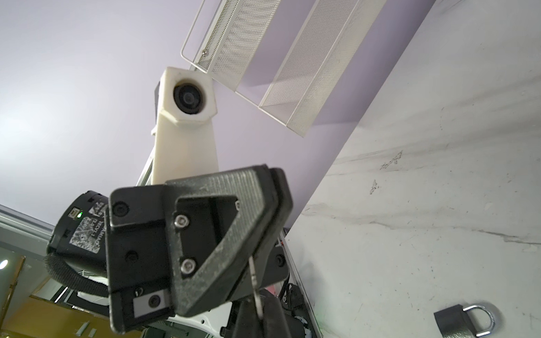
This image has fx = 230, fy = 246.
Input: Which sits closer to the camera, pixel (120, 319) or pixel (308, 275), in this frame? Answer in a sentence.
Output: That's pixel (120, 319).
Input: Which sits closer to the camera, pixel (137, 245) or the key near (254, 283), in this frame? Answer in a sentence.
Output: That's the key near (254, 283).
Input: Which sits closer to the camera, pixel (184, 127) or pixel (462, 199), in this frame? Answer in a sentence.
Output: That's pixel (184, 127).
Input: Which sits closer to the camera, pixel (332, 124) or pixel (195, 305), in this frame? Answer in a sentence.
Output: That's pixel (195, 305).
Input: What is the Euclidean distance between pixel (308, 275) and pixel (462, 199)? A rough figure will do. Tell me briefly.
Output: About 301 mm, straight-line.
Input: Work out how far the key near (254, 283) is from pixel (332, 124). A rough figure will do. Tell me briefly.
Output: Around 585 mm.
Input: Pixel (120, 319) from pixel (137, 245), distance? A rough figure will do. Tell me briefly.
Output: approx 33 mm
